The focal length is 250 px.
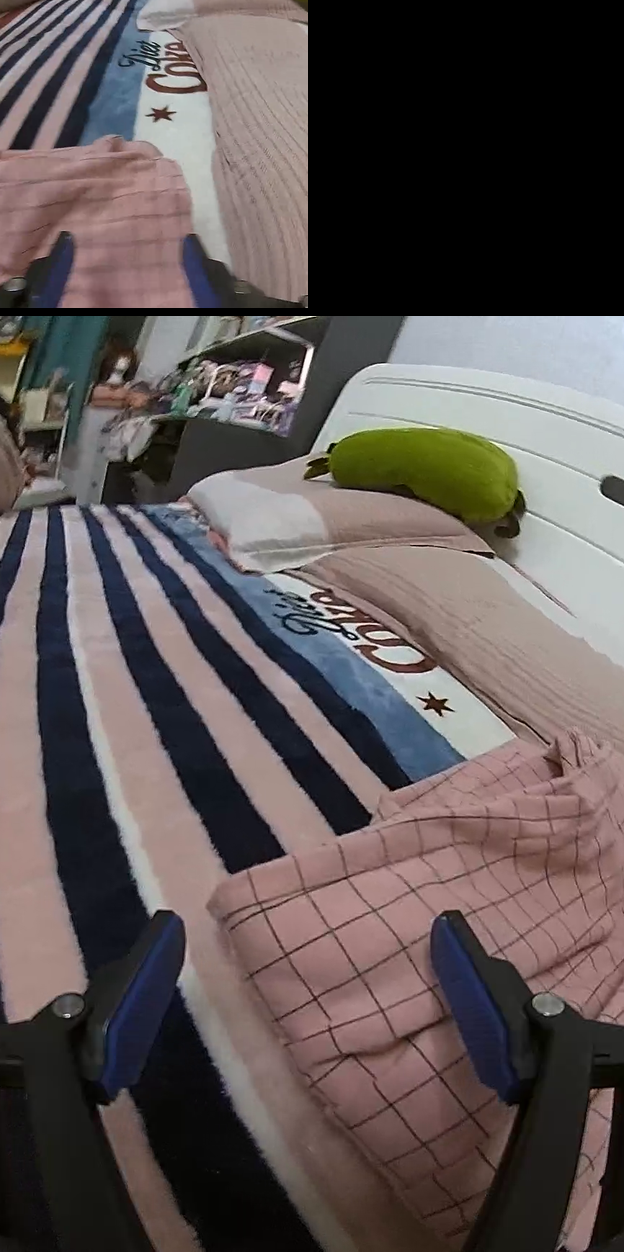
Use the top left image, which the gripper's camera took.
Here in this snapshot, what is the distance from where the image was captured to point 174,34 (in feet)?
1.80

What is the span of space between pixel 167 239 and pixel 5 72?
0.45 meters

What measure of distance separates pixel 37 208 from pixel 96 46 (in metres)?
0.43

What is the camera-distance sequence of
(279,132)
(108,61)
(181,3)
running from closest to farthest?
(279,132)
(108,61)
(181,3)

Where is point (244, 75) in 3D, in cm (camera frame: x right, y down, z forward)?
(13.0, -11.2, 32.4)

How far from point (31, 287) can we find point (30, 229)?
9.6cm

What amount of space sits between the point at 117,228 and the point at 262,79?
278mm

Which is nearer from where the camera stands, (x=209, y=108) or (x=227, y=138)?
(x=227, y=138)

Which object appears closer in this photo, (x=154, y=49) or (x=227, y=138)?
(x=227, y=138)

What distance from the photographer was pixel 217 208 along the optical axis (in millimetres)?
243

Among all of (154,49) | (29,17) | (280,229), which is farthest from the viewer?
(29,17)

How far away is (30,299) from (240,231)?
191 mm

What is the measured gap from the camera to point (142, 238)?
159 millimetres

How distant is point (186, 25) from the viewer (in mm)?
530

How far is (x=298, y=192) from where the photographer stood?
7.27 inches

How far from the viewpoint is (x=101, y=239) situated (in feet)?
0.51

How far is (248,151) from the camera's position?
0.817ft

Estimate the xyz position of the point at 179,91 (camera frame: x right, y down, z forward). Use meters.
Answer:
(0.041, -0.098, 0.380)

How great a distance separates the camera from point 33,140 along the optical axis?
0.940 ft

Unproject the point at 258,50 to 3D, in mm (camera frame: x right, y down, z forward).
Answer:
(178, -173, 363)

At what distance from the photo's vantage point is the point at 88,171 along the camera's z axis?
18.3 centimetres

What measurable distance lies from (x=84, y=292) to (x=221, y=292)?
0.09m

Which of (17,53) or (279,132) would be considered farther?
(17,53)
